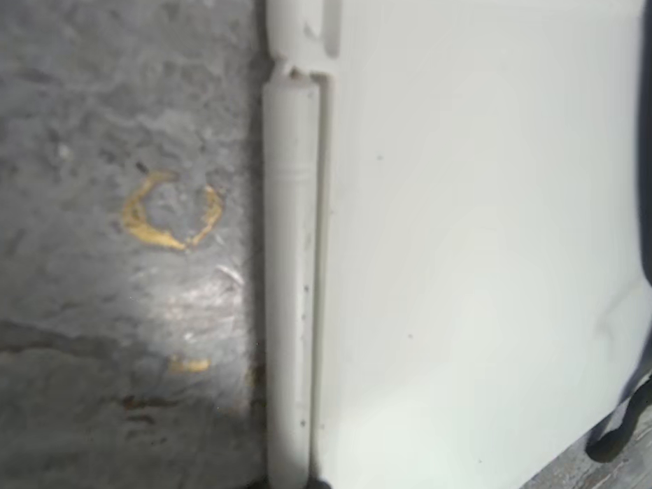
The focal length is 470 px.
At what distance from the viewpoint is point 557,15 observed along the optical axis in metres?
0.090

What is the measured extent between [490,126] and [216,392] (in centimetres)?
6.4

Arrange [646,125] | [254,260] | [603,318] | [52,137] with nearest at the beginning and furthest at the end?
[52,137]
[254,260]
[646,125]
[603,318]

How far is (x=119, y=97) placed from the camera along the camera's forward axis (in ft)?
0.170

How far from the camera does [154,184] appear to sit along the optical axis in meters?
0.058

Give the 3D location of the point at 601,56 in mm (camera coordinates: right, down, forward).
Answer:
(56, -36, 103)

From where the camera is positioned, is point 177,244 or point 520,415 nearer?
point 177,244

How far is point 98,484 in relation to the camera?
0.224 ft

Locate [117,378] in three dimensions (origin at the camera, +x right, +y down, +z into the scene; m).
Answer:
(-0.030, 0.018, 0.064)

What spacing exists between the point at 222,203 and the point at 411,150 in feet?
0.105

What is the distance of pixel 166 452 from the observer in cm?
7.5

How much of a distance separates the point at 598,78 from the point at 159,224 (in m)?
0.095

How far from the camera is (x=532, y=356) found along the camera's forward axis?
0.129 meters

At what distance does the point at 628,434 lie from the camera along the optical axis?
204 millimetres

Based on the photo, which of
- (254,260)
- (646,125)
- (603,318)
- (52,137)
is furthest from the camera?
(603,318)

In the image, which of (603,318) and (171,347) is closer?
(171,347)

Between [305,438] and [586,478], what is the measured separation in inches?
7.05

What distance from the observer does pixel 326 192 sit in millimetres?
72

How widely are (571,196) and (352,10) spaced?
0.240 ft

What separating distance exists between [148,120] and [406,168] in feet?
0.135

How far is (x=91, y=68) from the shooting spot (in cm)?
4.9

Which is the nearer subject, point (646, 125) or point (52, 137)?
point (52, 137)

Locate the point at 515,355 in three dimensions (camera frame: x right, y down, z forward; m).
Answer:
(0.047, 0.026, 0.124)
